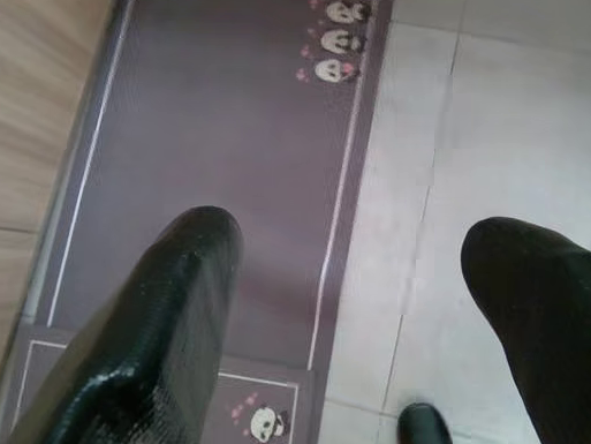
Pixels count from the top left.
Q1. The spot at pixel (40, 153) is how far from the camera?
A1. 70.8 cm.

Q2. The spot at pixel (256, 430): more than 40 cm from the lens or not? Yes or no?
A2. Yes.

Q3. Give me the depth of the spot at pixel (19, 405).
A3. 74.8 cm.

Q4. Would you say the spot at pixel (332, 250) sits under 120 cm away from the camera? Yes or no?
A4. Yes.

Q5. what is distance of the spot at pixel (139, 90) to the camera
A5. 77.7 cm.

